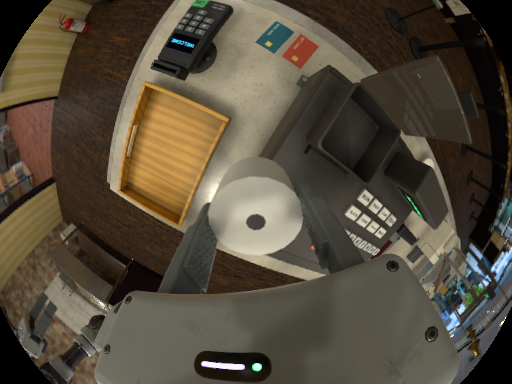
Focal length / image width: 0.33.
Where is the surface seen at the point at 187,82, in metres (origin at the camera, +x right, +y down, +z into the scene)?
(-0.166, -0.265, 0.326)

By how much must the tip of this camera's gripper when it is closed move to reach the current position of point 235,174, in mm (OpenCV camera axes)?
(-14, -18, -32)

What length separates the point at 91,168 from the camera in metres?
1.329

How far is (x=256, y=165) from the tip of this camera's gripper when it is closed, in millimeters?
34

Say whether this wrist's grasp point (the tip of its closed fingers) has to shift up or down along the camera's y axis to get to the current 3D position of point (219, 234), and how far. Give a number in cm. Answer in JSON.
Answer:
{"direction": "down", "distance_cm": 2.5}

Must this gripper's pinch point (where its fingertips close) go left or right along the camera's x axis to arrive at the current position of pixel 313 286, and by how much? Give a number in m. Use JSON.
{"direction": "right", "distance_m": 0.016}

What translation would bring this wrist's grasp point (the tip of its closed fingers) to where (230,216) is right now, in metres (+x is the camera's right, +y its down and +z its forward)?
(-0.017, 0.010, -0.031)

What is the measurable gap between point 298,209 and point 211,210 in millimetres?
60

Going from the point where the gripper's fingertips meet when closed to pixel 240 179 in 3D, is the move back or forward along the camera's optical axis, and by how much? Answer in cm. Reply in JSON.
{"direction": "back", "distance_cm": 4.3}

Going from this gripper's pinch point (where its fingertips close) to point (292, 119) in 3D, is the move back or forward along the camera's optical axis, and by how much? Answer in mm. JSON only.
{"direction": "forward", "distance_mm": 113}

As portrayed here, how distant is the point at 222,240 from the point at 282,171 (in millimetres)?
73

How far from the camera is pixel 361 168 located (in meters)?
0.238

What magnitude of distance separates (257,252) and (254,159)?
0.076 metres

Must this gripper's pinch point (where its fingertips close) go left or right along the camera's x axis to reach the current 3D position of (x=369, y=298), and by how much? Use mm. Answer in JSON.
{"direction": "right", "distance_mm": 29}

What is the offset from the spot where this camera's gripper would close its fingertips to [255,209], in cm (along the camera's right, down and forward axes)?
(0.0, 0.5, -3.4)

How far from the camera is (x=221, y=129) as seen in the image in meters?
0.337

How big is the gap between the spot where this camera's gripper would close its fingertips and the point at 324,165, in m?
0.156

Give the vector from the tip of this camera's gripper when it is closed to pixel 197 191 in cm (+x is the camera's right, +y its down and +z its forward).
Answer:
(-16.4, -0.8, 30.8)

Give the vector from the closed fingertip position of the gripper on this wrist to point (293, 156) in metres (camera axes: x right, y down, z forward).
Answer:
(0.060, -0.063, 0.113)

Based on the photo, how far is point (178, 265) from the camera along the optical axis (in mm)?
76
